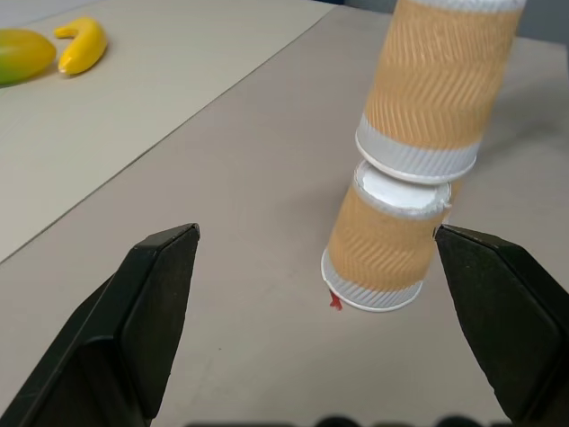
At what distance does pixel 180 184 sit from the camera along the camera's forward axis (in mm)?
307

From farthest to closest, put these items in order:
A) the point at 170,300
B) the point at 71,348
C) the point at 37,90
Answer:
the point at 37,90, the point at 170,300, the point at 71,348

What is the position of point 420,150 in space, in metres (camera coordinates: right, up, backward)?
(0.064, 0.030, -0.167)

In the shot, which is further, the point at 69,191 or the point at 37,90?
the point at 37,90

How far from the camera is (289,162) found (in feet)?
1.09

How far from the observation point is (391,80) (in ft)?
0.53

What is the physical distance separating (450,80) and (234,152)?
22.7 cm

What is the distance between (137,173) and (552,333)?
1.046 feet

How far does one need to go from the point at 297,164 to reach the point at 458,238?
0.811ft

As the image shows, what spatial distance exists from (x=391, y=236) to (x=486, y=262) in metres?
0.11

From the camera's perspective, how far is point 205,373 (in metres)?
0.20

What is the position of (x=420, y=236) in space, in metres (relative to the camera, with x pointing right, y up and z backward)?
(0.072, -0.012, -0.186)

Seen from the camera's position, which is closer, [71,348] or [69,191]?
[71,348]

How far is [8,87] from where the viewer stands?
0.42 metres

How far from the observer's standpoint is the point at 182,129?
368mm

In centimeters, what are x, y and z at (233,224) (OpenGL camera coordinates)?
(-4.0, -0.8, -27.6)

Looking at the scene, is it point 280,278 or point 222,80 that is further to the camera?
point 222,80

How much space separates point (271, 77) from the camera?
0.46m

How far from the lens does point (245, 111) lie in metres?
0.40

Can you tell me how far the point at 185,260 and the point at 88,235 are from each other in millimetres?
215

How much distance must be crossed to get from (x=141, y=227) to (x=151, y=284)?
220 millimetres

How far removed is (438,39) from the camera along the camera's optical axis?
0.468ft

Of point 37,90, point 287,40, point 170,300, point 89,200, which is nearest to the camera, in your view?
point 170,300
